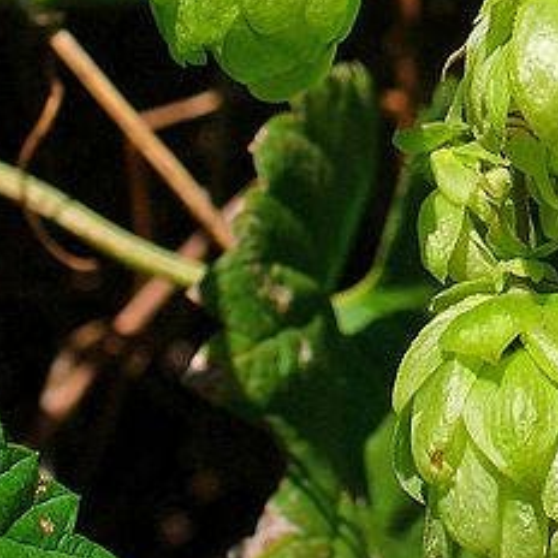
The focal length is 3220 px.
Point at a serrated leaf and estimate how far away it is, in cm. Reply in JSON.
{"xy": [294, 239], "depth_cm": 40.2}
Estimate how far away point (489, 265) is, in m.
0.315
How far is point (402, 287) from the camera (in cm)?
43.1
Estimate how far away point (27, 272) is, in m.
0.489
